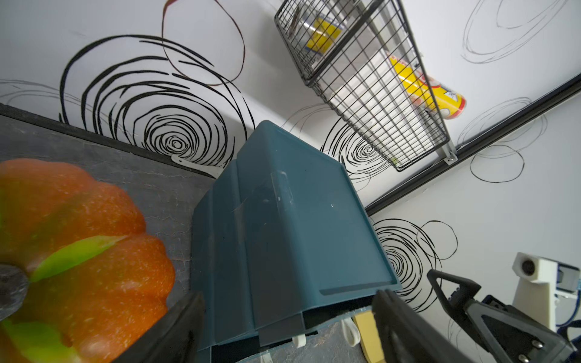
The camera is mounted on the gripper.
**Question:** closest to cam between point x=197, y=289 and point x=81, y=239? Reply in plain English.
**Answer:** The nearer one is point x=81, y=239.

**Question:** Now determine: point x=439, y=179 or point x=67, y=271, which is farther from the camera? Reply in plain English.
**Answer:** The more distant is point x=439, y=179.

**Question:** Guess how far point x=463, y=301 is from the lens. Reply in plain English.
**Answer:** About 0.320 m from the camera.

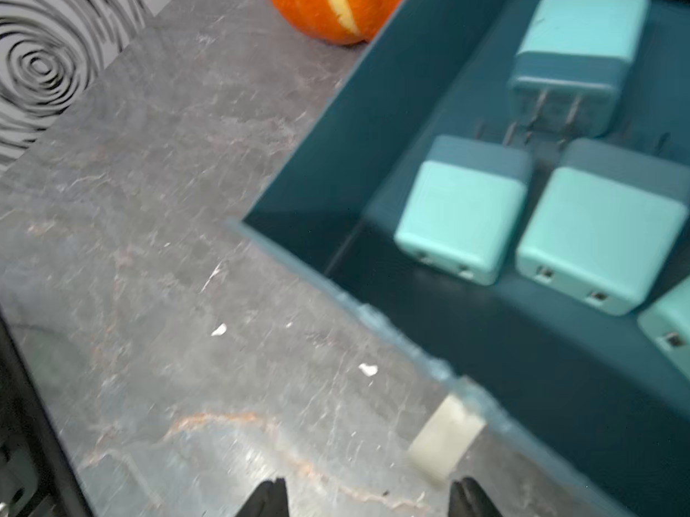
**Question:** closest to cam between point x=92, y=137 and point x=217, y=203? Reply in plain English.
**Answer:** The nearer one is point x=217, y=203.

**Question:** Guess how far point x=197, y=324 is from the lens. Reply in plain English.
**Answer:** About 0.284 m from the camera.

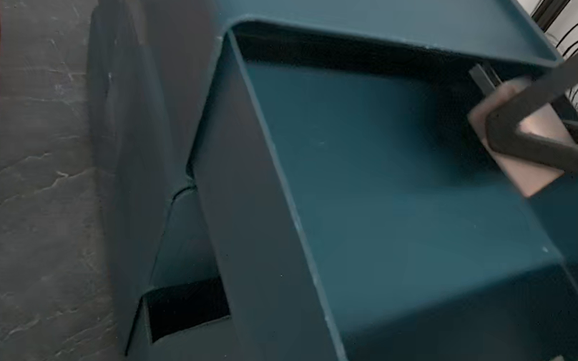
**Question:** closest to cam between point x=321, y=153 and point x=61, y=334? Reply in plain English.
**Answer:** The nearer one is point x=321, y=153.

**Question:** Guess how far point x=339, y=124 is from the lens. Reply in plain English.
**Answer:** About 0.241 m from the camera.

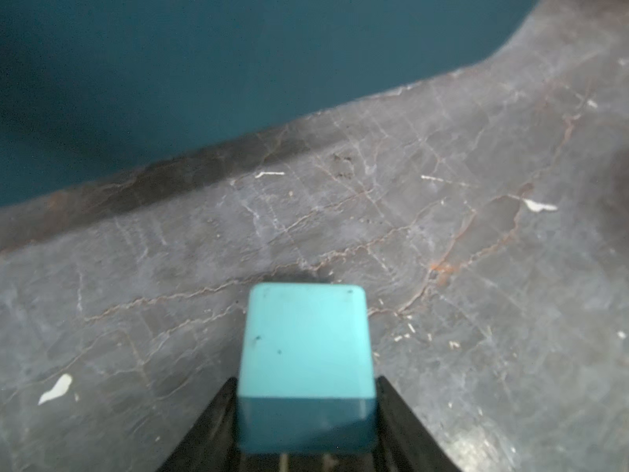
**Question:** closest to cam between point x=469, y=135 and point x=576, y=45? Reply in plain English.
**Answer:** The nearer one is point x=469, y=135.

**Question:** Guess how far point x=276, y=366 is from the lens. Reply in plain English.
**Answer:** About 0.078 m from the camera.

